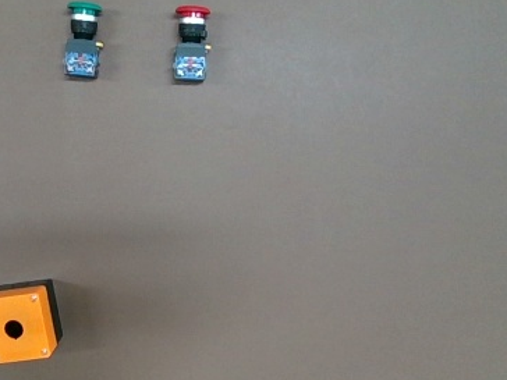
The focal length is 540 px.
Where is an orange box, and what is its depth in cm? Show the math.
Position in the image: (18, 312)
Edges: (13, 284), (27, 360)
Apparent size = sqrt((27 - 13)^2 + (360 - 284)^2) = 77 px
Real size ≈ 8.8 cm
Distance from the camera = focal length * real size / apparent size = 540 * 8.8 / 77 = 61.7 cm
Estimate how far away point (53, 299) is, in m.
0.66
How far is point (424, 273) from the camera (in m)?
0.65
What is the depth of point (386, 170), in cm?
62.9
